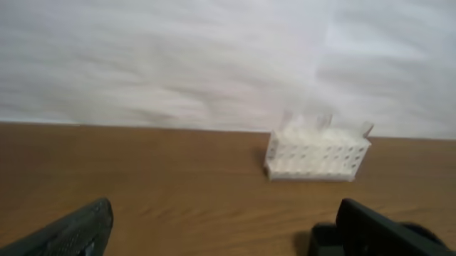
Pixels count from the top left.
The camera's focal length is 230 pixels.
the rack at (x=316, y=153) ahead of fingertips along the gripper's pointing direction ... 308 millimeters
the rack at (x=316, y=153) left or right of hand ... right
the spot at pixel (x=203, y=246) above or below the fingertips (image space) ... below
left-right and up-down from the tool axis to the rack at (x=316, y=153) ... right 170 millimeters; down 165 millimeters
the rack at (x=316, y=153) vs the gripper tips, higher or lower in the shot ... higher
